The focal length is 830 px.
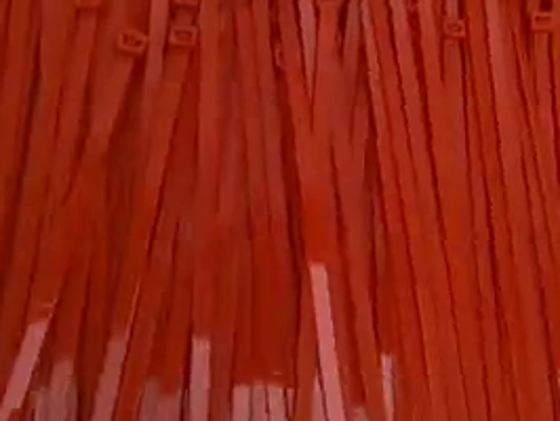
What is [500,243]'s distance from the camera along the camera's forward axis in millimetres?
282

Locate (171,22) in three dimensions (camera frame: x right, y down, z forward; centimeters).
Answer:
(-3.7, -6.5, 29.0)

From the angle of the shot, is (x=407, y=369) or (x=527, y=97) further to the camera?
(x=527, y=97)

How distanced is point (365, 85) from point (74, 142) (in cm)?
10.0

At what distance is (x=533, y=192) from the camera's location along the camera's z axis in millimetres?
291

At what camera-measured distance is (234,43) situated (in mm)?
290

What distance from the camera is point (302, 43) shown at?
291 mm

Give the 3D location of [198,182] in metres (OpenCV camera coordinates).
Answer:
(-0.025, -0.009, 0.270)

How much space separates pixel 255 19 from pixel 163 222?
0.079 metres

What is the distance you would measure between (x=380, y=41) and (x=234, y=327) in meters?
0.113

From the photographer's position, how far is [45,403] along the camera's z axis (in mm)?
248

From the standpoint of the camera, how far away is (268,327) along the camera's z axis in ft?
0.858

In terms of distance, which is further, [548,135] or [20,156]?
[548,135]

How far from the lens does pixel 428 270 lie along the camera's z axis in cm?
27.3

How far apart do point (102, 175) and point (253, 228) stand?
5.0 cm

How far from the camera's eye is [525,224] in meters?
0.286

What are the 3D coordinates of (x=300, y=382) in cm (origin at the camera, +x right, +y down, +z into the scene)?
(0.7, 5.2, 25.6)

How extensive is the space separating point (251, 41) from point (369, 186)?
65 mm

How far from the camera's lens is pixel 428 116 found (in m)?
0.288

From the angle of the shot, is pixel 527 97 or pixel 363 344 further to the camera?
pixel 527 97

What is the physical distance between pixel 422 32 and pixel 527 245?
0.086 meters
